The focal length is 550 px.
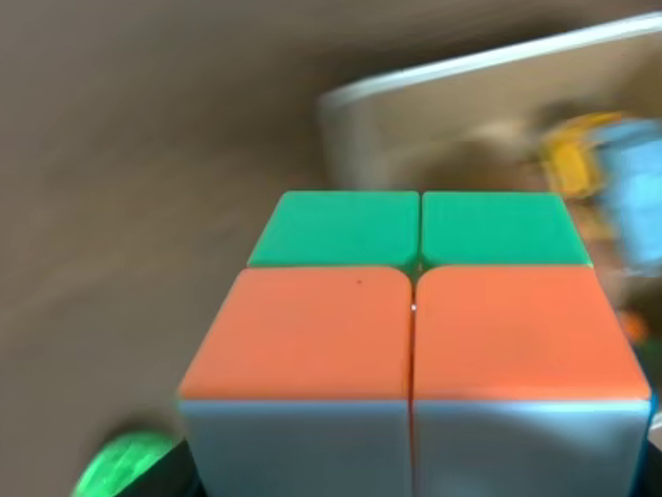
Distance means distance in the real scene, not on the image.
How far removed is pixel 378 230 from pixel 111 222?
1.011 feet

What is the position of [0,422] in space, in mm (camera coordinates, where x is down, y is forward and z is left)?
(97, 339, 182)

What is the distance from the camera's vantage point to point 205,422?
0.06 metres

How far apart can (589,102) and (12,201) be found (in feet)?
1.23

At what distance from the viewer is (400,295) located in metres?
0.07

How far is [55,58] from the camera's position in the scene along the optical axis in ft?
1.26

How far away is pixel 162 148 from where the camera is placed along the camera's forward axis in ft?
1.21

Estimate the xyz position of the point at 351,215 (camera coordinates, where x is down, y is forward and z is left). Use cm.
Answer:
(-0.5, 9.0, -0.4)

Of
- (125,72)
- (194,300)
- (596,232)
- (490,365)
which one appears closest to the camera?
(490,365)

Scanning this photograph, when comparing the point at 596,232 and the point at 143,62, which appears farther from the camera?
the point at 143,62

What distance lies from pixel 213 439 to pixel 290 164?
30.8 cm

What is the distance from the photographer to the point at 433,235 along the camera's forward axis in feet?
0.27

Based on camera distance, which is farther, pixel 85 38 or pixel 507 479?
pixel 85 38

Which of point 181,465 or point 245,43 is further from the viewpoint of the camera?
point 245,43

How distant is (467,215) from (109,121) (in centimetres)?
33.7

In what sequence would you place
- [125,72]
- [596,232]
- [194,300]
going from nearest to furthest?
[596,232]
[194,300]
[125,72]

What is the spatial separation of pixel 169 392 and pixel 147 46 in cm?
22.4

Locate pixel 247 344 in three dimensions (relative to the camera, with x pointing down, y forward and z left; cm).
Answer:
(1.1, 6.8, 1.0)

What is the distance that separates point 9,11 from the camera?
0.39 m

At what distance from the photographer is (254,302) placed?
7.4cm

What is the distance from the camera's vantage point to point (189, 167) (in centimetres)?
36.5

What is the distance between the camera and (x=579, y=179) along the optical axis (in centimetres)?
28.4

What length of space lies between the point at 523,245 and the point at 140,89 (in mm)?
350
